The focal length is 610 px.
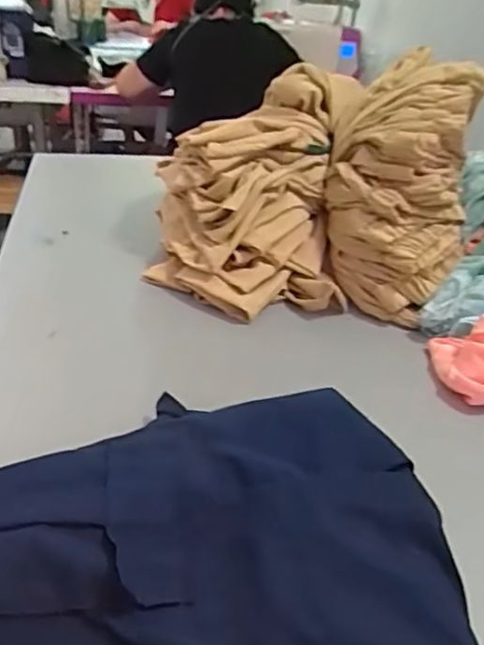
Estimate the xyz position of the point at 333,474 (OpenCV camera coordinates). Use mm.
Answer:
(78, 130, 518)

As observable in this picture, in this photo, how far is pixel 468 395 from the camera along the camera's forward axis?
73.9 cm

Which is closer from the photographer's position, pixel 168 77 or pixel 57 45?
pixel 168 77

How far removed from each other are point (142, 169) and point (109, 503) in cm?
88.2

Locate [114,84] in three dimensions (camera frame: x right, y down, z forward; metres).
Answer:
(-0.437, -0.812, 2.120)

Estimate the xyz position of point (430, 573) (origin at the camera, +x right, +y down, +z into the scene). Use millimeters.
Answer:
(145, 193, 463)

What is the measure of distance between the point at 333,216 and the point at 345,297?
0.126m

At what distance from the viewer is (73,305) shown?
0.975m

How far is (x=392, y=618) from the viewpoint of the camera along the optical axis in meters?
0.431

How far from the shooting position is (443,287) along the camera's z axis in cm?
88.3

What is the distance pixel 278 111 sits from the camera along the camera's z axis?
0.989 metres

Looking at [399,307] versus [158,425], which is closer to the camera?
[158,425]

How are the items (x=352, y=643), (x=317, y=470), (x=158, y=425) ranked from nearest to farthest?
(x=352, y=643) < (x=317, y=470) < (x=158, y=425)

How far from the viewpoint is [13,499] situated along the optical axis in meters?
0.531

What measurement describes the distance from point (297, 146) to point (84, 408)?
52.1cm

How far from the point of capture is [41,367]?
97.2 cm

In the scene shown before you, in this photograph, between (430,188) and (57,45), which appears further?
(57,45)

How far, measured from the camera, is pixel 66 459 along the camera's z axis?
0.577 meters

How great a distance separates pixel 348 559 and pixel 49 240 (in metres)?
0.771

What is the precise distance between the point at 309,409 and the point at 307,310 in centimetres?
32.5

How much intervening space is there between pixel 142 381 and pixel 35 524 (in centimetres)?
42.8

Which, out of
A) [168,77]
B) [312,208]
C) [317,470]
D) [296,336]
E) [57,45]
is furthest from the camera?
[57,45]

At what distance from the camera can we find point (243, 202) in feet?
2.924
